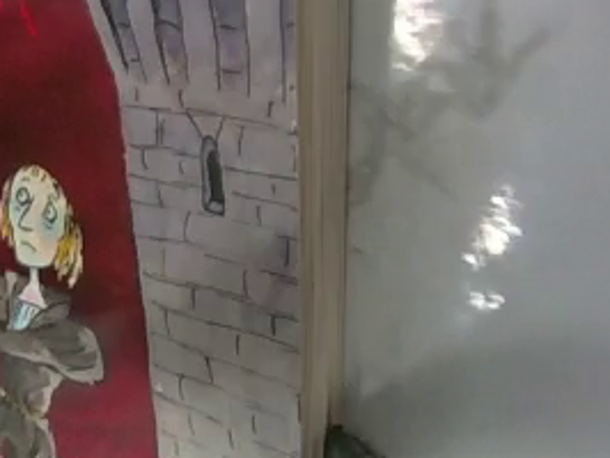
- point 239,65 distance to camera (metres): 0.118
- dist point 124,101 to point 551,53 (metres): 0.057
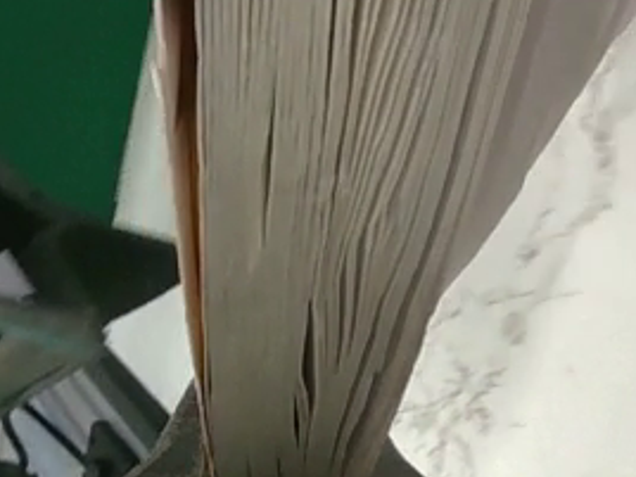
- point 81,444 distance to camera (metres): 0.705
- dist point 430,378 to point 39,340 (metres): 0.178
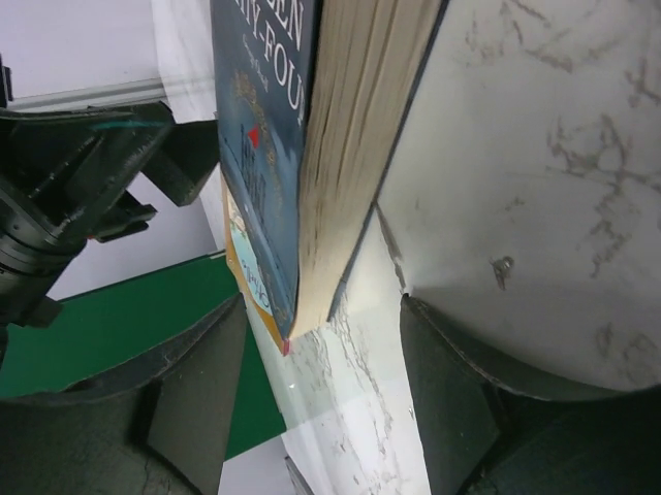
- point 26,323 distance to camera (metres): 0.296
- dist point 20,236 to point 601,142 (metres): 0.298
